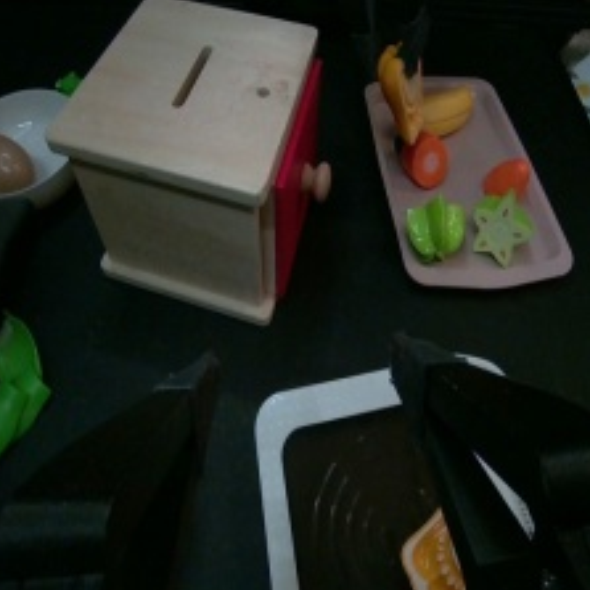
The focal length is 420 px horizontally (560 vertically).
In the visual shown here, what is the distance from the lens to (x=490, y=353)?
0.337 m

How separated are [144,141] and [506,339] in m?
0.302

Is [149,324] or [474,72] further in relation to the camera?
[474,72]

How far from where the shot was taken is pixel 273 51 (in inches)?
12.46

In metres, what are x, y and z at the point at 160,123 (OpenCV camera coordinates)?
(-0.090, -0.086, 0.278)

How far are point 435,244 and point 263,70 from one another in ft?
0.595

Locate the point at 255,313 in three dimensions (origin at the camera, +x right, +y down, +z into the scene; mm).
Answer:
(-32, 11, 340)

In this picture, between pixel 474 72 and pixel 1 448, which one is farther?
pixel 474 72

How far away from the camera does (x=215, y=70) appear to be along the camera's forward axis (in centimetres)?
30.4

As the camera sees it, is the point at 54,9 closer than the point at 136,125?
No

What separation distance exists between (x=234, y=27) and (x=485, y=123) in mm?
302

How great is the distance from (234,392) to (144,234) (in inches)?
4.49

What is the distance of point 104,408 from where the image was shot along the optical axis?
1.021 feet

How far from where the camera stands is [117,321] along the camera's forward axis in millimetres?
345

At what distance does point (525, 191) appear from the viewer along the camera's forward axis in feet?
1.343

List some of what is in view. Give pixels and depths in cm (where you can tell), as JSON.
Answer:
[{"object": "pink tray", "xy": [554, 220]}, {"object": "plate", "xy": [289, 498], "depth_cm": 27.8}, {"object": "wooden box", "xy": [197, 141], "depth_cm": 27.0}]

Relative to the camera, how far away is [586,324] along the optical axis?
0.351 m

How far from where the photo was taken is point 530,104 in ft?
1.603
